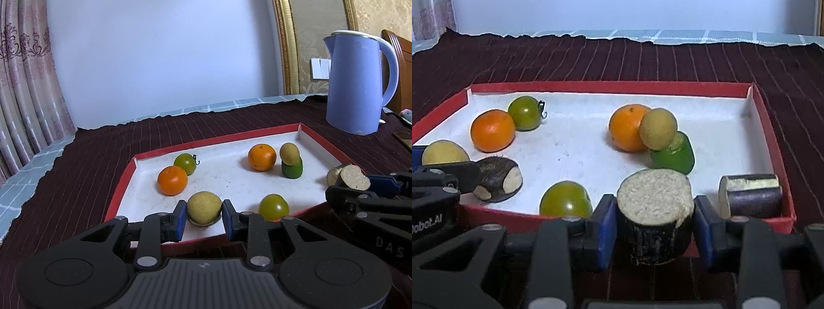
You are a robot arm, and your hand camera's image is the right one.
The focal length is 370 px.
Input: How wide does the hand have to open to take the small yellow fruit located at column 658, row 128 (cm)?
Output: 2.7 centimetres
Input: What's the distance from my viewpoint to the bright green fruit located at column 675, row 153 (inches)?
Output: 10.3 inches
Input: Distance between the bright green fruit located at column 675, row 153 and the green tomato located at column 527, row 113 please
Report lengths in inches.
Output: 6.3 inches
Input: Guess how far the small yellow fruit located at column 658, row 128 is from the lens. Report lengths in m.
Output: 0.253 metres
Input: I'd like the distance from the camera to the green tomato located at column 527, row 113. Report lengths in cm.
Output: 33.8 centimetres
